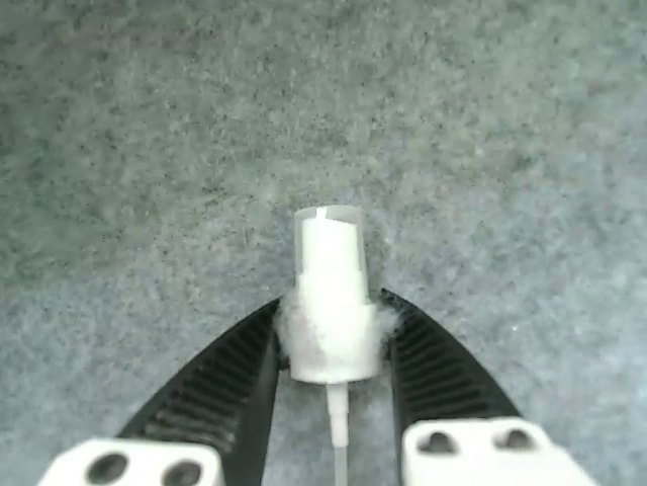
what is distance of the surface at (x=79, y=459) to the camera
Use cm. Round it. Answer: 7 cm.
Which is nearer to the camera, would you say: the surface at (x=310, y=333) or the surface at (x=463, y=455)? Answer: The surface at (x=463, y=455).
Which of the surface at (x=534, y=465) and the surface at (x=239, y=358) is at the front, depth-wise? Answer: The surface at (x=534, y=465).
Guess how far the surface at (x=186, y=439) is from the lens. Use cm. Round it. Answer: 8 cm.
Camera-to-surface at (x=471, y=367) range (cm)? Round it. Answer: 10 cm.
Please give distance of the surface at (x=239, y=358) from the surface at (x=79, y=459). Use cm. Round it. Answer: 4 cm.
